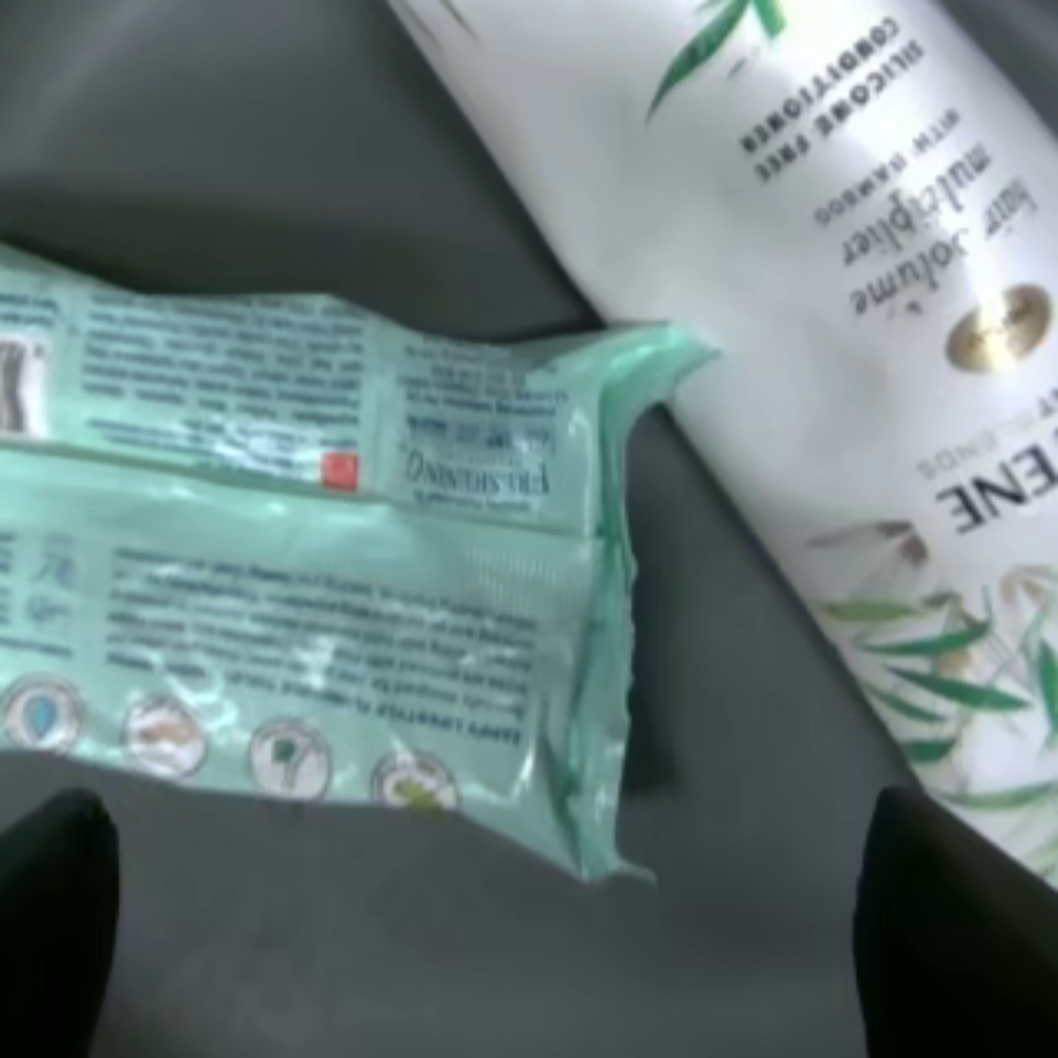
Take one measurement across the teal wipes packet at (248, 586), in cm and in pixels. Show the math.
True span ≈ 6.9 cm
Endpoints: (218, 787), (293, 300)
Span in pixels = √((293 − 218)² + (787 − 300)²) = 493 px
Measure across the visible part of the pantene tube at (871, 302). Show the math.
True span ≈ 5.5 cm
Endpoints: (702, 447), (1057, 146)
Span in pixels = √((1057 − 702)² + (447 − 146)²) = 465 px
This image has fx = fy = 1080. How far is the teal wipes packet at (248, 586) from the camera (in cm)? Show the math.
Distance = focal length × true span ÷ span in pixels = 1080 × 6.9 ÷ 493 = 15.1 cm
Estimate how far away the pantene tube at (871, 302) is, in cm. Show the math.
Distance = focal length × true span ÷ span in pixels = 1080 × 5.5 ÷ 465 = 12.8 cm
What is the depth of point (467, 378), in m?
0.143
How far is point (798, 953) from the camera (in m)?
0.159
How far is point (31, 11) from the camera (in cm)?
16.5
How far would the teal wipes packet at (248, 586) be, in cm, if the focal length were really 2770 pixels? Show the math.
Distance = focal length × true span ÷ span in pixels = 2770 × 6.9 ÷ 493 = 38.8 cm
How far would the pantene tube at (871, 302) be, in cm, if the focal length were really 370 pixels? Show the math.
Distance = focal length × true span ÷ span in pixels = 370 × 5.5 ÷ 465 = 4.4 cm
